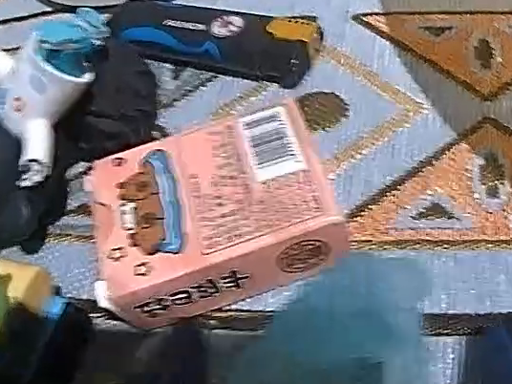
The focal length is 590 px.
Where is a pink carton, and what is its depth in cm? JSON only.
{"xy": [215, 215], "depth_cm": 12.9}
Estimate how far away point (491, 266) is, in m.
0.135
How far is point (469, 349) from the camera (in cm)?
12.4
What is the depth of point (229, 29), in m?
0.181
